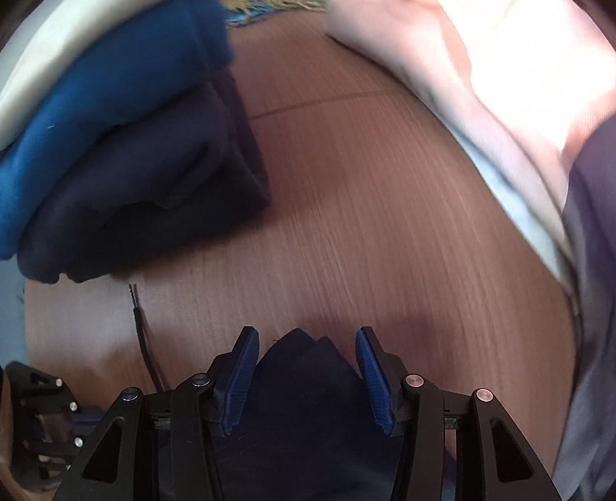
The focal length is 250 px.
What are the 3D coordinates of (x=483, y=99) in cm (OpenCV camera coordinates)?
(13.3, -11.8, 12.8)

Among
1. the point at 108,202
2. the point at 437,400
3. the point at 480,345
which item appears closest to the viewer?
the point at 437,400

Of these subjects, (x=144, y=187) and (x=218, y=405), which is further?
(x=144, y=187)

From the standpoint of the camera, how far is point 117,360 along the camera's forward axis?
15.3 cm

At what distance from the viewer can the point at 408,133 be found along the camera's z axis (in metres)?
0.166

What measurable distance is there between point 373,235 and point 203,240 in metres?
0.116

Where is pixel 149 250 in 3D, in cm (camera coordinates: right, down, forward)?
(-9.8, -0.1, 13.2)

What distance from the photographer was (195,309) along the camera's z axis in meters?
0.153

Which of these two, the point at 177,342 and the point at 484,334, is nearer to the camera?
the point at 484,334

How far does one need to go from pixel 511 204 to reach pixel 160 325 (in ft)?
0.896

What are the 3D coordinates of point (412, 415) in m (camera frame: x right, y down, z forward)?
(0.032, 0.049, 0.058)

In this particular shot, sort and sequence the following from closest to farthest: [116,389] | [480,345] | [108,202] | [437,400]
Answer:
[437,400]
[108,202]
[480,345]
[116,389]

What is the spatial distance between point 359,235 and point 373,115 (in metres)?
0.106

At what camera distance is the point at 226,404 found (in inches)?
2.52

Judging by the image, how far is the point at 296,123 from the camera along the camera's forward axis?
0.603ft

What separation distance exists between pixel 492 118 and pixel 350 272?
161mm

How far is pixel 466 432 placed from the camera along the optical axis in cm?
5.1

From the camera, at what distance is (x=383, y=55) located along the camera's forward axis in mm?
163

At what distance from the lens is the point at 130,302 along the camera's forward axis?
0.164 meters

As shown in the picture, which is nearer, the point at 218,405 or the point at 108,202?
the point at 218,405

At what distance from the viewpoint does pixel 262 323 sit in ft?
0.472

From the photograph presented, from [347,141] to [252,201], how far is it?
8.9cm
